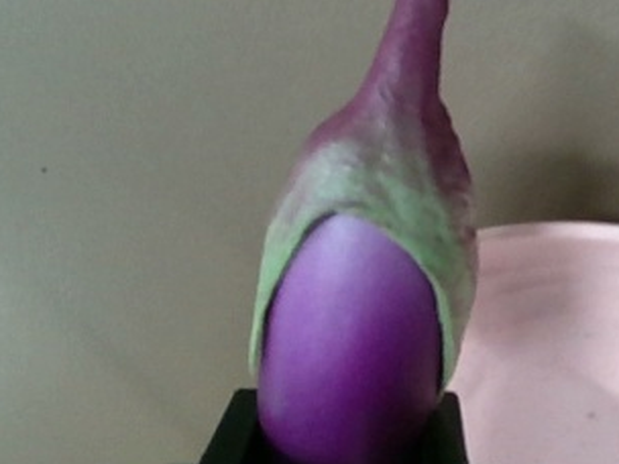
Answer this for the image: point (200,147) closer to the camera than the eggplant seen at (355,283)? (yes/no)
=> No
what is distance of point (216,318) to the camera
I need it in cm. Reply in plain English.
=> Point (216,318) sits 25.7 centimeters from the camera.
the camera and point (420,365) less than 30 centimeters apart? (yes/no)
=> Yes
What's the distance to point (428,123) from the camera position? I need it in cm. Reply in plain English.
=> From the viewpoint of this photo, point (428,123) is 12.4 centimeters away.
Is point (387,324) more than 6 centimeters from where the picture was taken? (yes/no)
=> Yes
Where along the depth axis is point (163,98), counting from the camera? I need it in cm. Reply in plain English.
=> The distance from the camera to point (163,98) is 24.9 centimeters.
